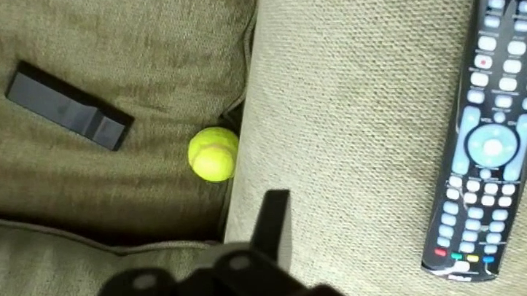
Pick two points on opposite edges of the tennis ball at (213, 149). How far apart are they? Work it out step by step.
Real size ≈ 6.5 cm
Edge pixels: (213, 127), (213, 181)
Size in the image = 181 − 127 = 54 px
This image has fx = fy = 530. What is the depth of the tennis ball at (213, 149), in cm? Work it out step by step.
Distance from the camera = focal length × real size / size in the image = 530 × 6.5 / 54 = 63.8 cm
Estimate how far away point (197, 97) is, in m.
0.62
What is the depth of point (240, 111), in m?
0.64
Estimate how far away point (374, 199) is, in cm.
35.8
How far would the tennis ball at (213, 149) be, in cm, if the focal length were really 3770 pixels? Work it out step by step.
Distance from the camera = focal length × real size / size in the image = 3770 × 6.5 / 54 = 453.8 cm
